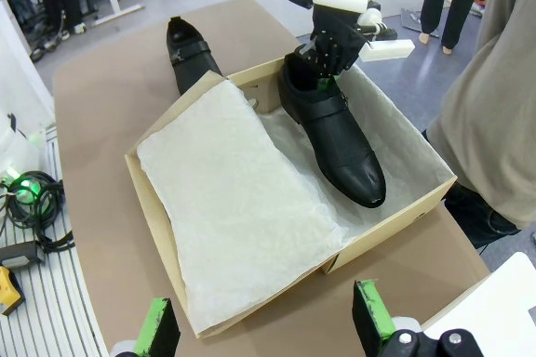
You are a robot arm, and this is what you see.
The photo shows the box near (x=256, y=81), relative to the shoe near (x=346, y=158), on the left.
The box near (x=256, y=81), as compared with the shoebox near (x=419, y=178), is found further to the left in the image.
For the shoebox versus the box near (x=256, y=81) in the camera frame, the vertical direction is down.
